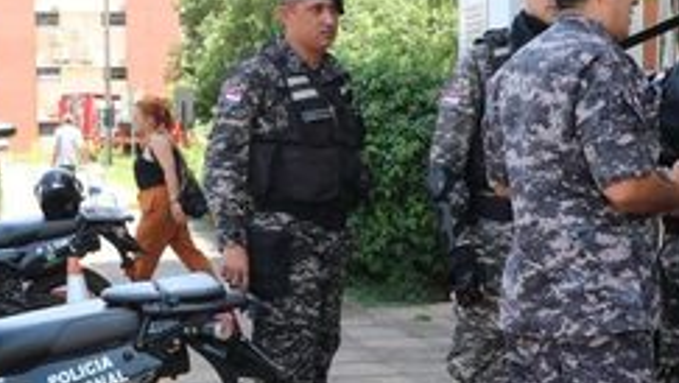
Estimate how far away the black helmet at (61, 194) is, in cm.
762.1
